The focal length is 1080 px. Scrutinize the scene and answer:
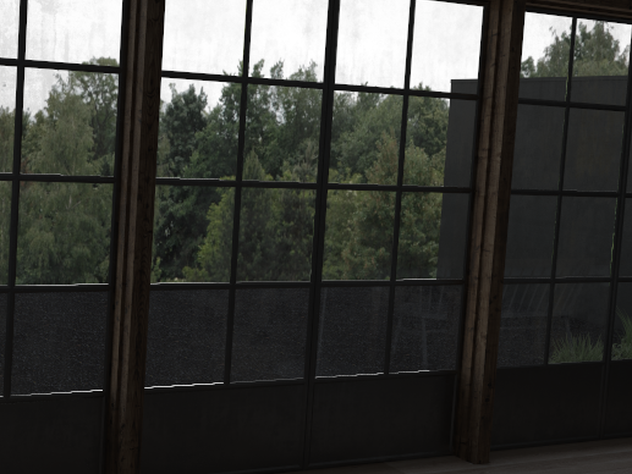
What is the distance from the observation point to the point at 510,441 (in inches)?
215

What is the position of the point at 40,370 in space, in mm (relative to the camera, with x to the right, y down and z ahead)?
(-1074, 525, 4159)

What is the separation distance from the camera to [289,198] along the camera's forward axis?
183 inches

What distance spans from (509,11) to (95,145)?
2.02m

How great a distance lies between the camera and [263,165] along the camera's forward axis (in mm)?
4566

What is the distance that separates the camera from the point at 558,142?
5391 millimetres

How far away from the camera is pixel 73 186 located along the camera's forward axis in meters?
4.14

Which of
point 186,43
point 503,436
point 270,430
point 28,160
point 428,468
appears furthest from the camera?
point 503,436

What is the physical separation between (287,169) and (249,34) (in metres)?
0.60

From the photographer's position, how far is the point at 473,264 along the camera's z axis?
5.16 metres

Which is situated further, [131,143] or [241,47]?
[241,47]

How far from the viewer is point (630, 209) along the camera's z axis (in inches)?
224

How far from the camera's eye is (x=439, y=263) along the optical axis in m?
5.10

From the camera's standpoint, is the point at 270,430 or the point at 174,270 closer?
the point at 174,270

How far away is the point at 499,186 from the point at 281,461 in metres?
1.59

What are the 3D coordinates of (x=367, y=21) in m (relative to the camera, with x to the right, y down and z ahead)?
(0.22, -0.94, 4.75)

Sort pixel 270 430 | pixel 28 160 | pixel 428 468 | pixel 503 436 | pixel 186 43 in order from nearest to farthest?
pixel 28 160
pixel 186 43
pixel 270 430
pixel 428 468
pixel 503 436

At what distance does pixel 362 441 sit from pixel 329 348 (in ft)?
1.60

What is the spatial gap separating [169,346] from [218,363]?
0.24m

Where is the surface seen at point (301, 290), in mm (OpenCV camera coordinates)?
(-66, 231, 4736)

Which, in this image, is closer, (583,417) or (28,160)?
(28,160)

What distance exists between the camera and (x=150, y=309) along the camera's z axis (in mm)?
4373

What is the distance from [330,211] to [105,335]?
3.74ft
